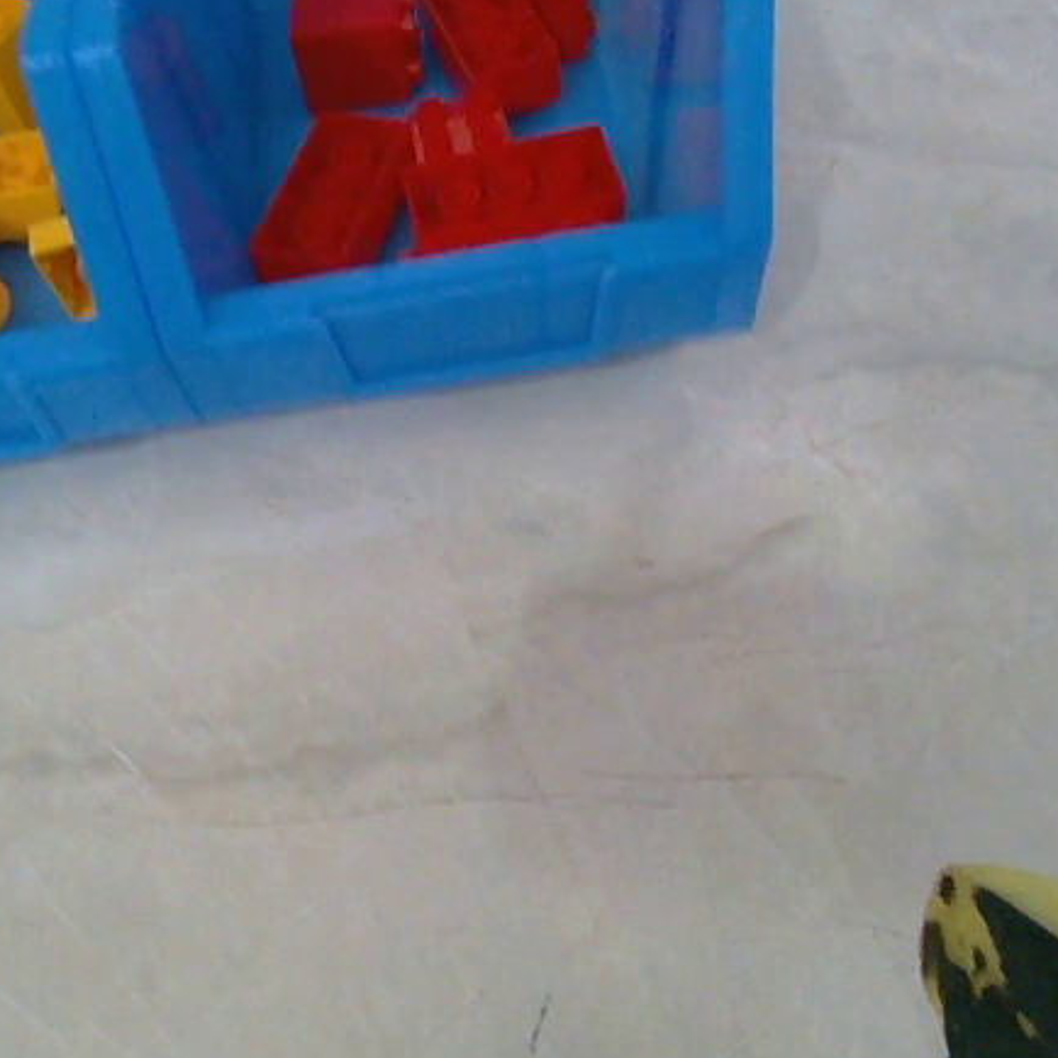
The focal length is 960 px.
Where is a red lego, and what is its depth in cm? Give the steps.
Position in the image: (354, 20)
Edge pixels: (293, 48), (421, 33)
Size in pixels = √((421 − 293)² + (48 − 33)²) = 129 px
Actual size ≈ 4.5 cm
Distance = focal length × actual size ÷ size in pixels = 960 × 4.5 ÷ 129 = 33.5 cm
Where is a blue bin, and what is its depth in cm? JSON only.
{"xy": [159, 69], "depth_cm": 23.2}
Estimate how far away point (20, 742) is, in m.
0.254
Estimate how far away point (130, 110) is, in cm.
21.0
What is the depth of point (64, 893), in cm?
23.4
